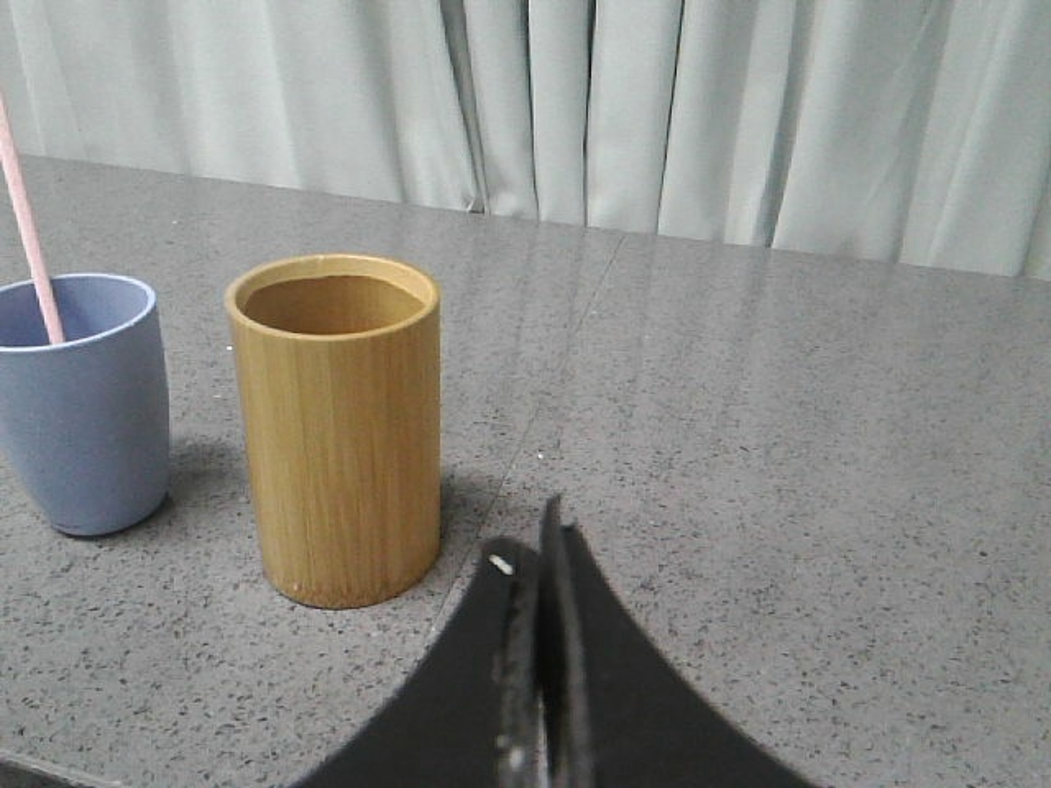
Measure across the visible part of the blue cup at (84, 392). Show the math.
Real span ≈ 12.0 cm
Endpoints: (84, 274), (84, 534)
Span in the image = 534 − 274 = 260 px
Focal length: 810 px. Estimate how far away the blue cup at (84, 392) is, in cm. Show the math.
Depth = focal length × real span / span in the image = 810 × 12.0 / 260 = 37.4 cm
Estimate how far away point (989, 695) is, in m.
0.319
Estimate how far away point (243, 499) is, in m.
0.406
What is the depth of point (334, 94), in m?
0.811
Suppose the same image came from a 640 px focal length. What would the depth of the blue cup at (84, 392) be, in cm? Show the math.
Depth = focal length × real span / span in the image = 640 × 12.0 / 260 = 29.5 cm
